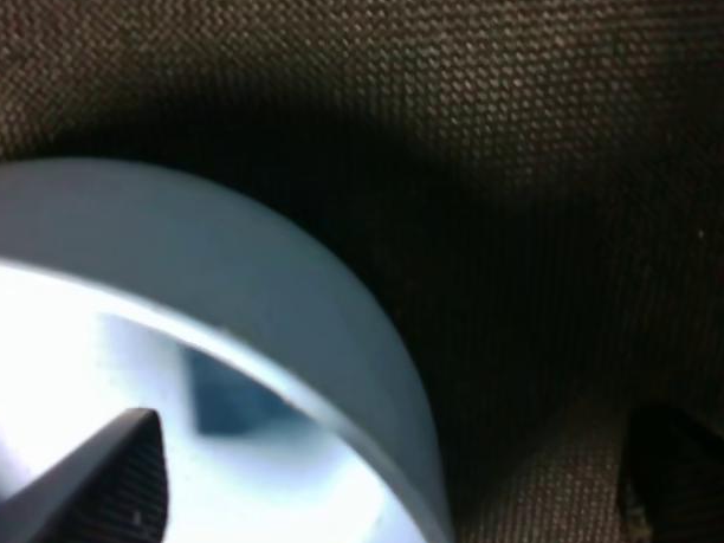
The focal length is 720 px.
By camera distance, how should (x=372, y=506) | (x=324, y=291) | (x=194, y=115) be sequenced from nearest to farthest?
1. (x=324, y=291)
2. (x=194, y=115)
3. (x=372, y=506)

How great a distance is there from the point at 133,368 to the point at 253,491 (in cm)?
3.5

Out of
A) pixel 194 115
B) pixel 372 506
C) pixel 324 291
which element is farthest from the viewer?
pixel 372 506

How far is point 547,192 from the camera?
0.391 feet

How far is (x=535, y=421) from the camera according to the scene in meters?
0.138

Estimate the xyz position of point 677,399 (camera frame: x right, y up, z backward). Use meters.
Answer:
(0.058, -0.024, -0.134)

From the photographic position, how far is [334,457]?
0.463 feet

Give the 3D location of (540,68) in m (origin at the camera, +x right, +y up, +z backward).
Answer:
(0.027, 0.031, -0.111)

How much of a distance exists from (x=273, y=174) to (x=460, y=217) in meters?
0.032

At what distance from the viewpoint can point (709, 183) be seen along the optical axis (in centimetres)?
11.7

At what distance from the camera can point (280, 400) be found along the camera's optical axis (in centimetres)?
13.7

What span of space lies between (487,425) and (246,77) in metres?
0.078

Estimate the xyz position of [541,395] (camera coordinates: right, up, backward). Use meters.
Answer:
(0.034, -0.023, -0.135)

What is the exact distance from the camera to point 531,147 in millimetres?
116

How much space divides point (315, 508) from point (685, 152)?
9.6 centimetres

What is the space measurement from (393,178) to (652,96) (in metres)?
0.042

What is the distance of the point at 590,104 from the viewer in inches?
4.44

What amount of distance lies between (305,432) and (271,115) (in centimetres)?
6.1

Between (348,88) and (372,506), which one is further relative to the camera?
(372,506)

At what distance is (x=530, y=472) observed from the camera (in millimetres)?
143

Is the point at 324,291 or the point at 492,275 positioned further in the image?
the point at 492,275

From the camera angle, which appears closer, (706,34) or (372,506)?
(706,34)

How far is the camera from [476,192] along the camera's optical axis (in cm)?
12.0
